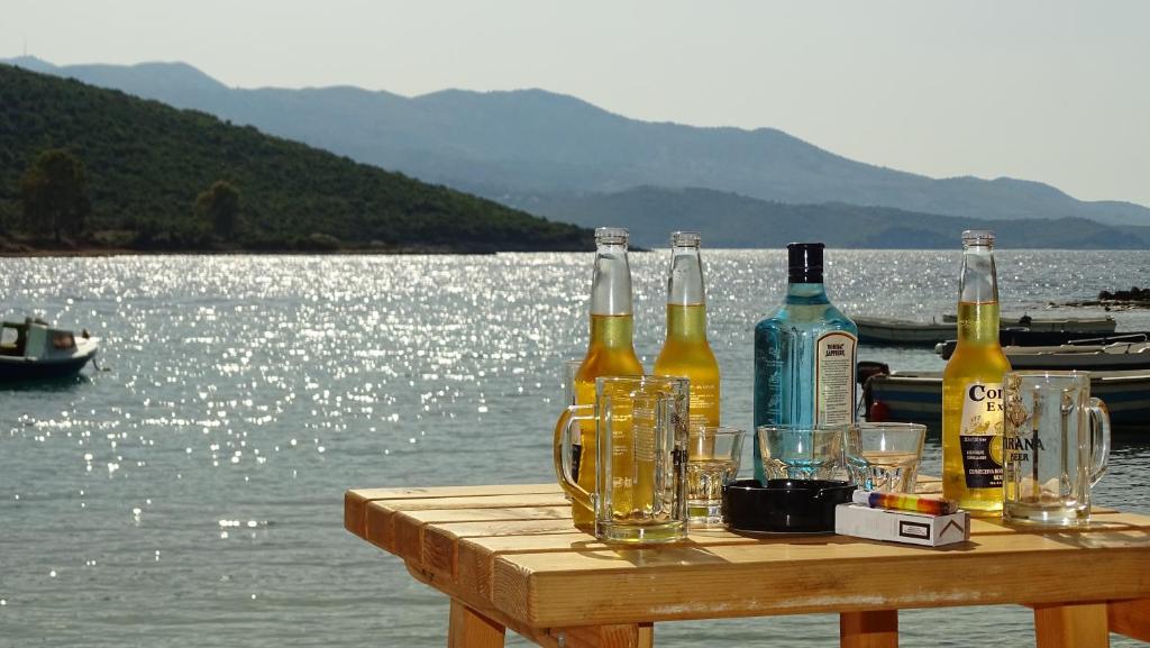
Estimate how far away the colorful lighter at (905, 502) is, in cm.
238.5
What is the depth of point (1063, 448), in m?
2.588
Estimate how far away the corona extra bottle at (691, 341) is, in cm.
273.2
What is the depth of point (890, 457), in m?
2.646
